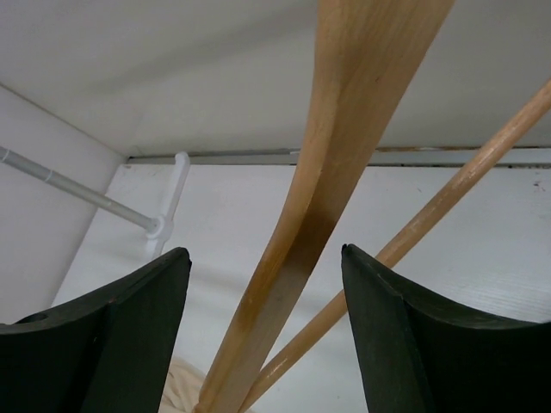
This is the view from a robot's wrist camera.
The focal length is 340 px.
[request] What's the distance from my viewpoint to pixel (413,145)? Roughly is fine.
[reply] 0.50 m
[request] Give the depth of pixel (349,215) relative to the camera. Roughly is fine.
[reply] 0.51 m
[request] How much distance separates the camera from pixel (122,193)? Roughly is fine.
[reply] 0.91 m
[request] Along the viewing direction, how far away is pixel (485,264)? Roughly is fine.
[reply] 0.39 m
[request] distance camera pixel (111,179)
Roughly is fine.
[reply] 0.99 m
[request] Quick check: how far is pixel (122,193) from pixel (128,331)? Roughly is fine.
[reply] 0.91 m
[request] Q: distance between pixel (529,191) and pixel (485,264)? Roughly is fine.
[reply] 0.10 m
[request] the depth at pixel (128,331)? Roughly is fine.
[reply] 0.09 m
